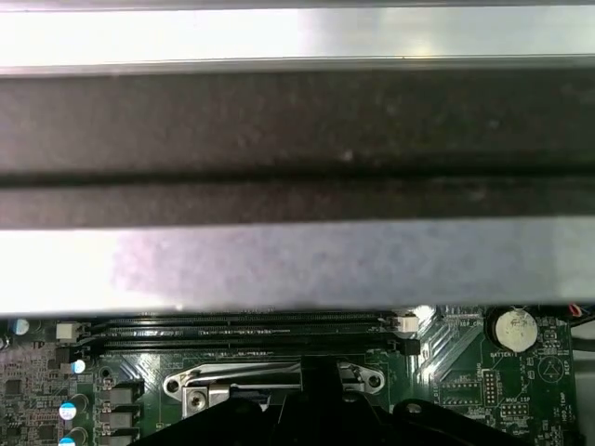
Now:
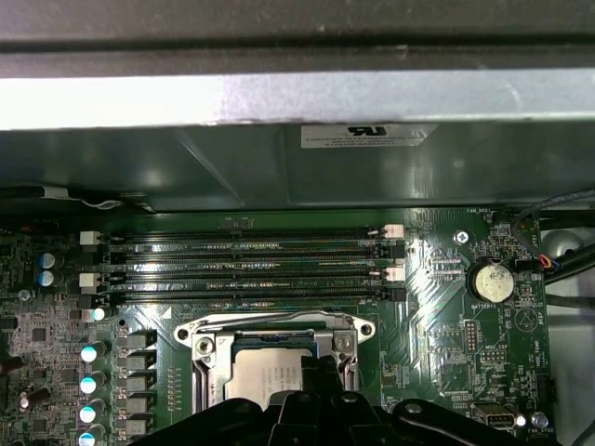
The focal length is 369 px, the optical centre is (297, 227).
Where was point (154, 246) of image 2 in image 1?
hidden
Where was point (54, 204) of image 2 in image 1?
hidden
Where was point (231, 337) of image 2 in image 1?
[225, 391]
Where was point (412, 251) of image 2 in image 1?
hidden
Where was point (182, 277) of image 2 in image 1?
[172, 324]
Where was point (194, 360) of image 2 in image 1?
[185, 416]
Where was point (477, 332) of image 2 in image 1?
[497, 383]
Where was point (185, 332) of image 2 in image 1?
[175, 383]
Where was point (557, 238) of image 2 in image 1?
hidden
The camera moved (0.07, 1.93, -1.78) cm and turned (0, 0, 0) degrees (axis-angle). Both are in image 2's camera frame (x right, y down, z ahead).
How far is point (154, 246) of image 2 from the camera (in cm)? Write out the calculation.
Same point in image 1: hidden, so can't triangulate
Estimated depth ≈ 19.1 cm
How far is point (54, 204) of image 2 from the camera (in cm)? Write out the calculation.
Same point in image 1: hidden, so can't triangulate
Estimated depth ≈ 17.3 cm
